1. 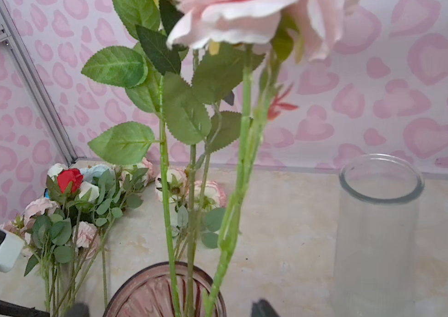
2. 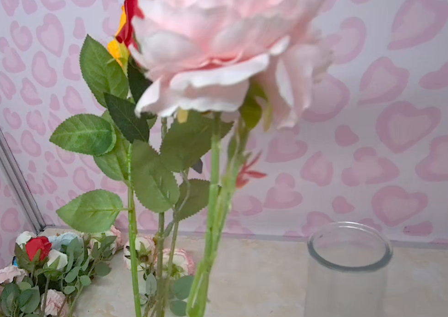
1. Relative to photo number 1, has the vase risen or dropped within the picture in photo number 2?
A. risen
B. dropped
B
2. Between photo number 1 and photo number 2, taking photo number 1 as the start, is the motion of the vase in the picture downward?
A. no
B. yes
B
